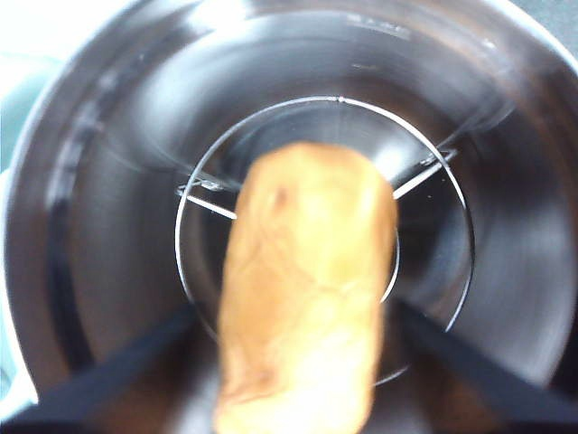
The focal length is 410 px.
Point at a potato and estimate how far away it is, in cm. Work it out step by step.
Pixel: (305, 299)
Edge pixels: (223, 283), (381, 302)
Size in pixels = √((381 - 223)² + (302 - 283)²) = 159 px
Actual size ≈ 4.0 cm
Depth = focal length · actual size / size in pixels = 410 · 4.0 / 159 = 10.3 cm
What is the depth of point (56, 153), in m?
0.11
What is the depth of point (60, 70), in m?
0.10
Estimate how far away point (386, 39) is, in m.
0.12
